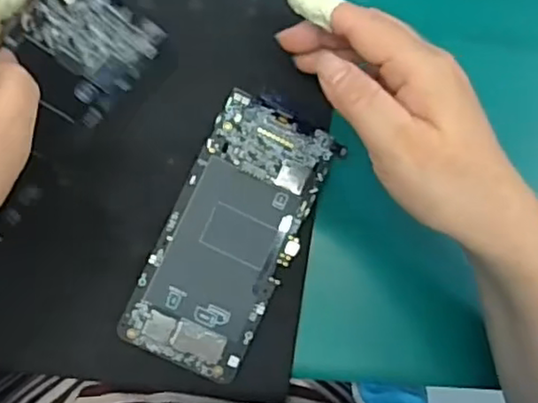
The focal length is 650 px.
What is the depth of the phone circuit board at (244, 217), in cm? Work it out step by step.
Opposite edges: (288, 112), (168, 361)
Actual span ≈ 16.0 cm
Span in the image = sqrt((288 - 168)^2 + (361 - 112)^2) = 276 px
Distance = focal length * actual span / span in the image = 650 * 16.0 / 276 = 37.7 cm
